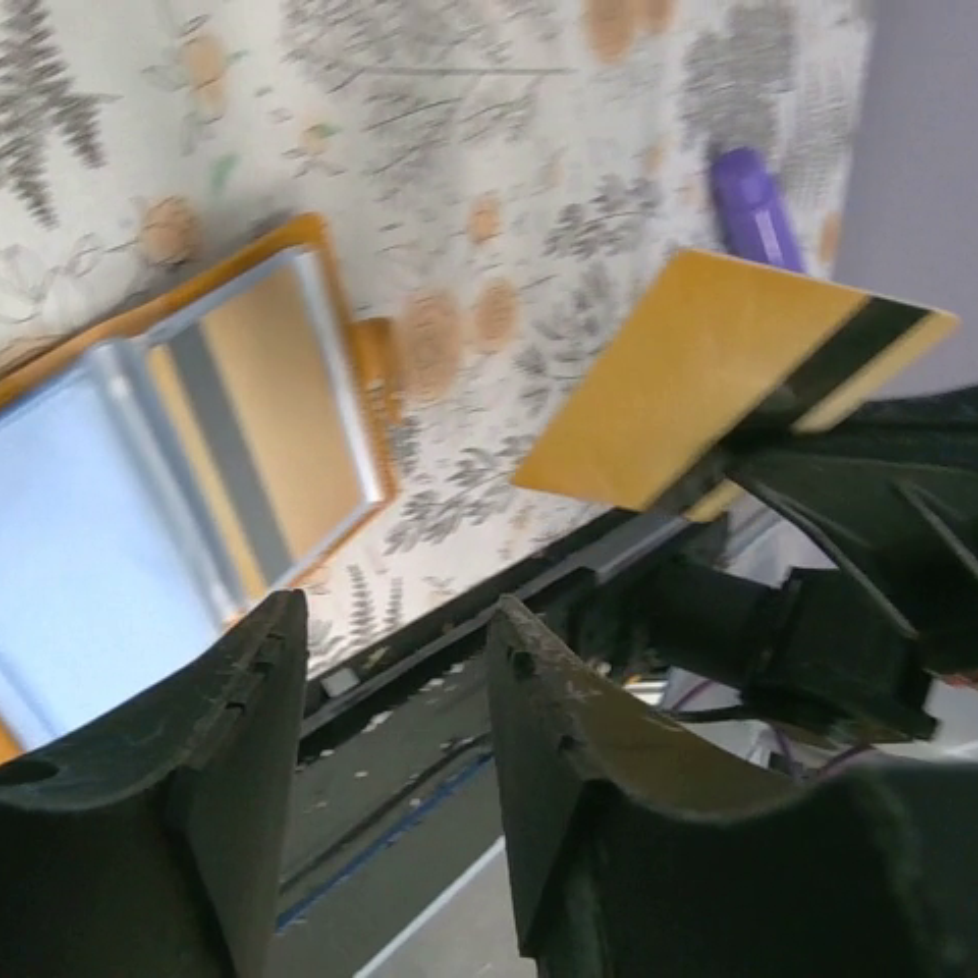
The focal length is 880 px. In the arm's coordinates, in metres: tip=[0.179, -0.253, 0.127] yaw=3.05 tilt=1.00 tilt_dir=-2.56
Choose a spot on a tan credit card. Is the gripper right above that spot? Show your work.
Tan credit card: pixel (746, 335)
Going straight down, the gripper lands at: (68, 491)
Error right in the picture ≈ 0.058 m
Error up in the picture ≈ 0.043 m
Picture right, in the arm's axes = (cos(yaw), sin(yaw)) = (cos(3.05), sin(3.05)) = (-0.996, 0.091)
Picture up, in the arm's axes = (-sin(yaw), cos(yaw)) = (-0.091, -0.996)
Move = error right × picture right + error up × picture up = 0.058 × (-0.996, 0.091) + 0.043 × (-0.091, -0.996) = (-0.062, -0.038) m
Target = tip + move = (0.179, -0.253) + (-0.062, -0.038) = (0.117, -0.291) m
Length of the move = √((-0.062)² + (-0.038)²) = 0.073 m
Lined up (within 0.02 m)? 0.073 ≥ 0.02, so no
